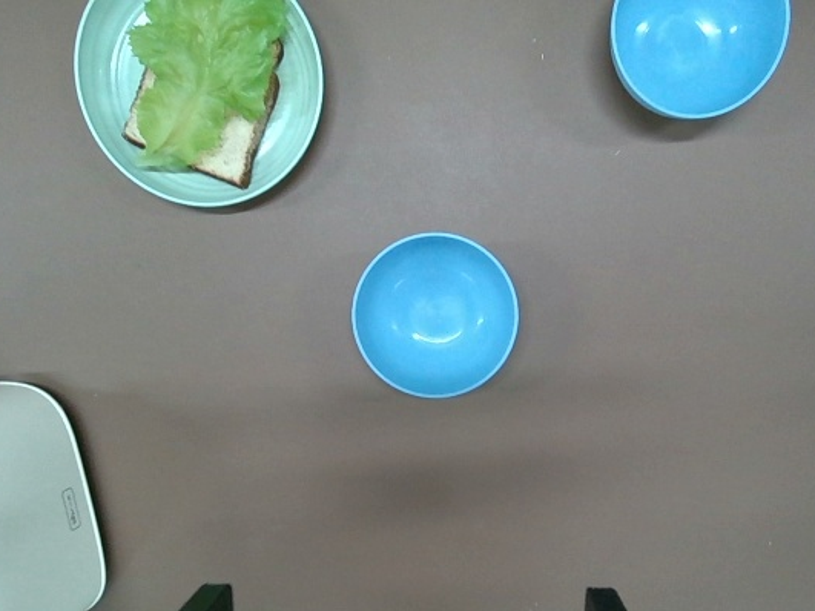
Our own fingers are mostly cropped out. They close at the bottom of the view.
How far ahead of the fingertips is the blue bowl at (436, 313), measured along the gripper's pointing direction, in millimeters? 363
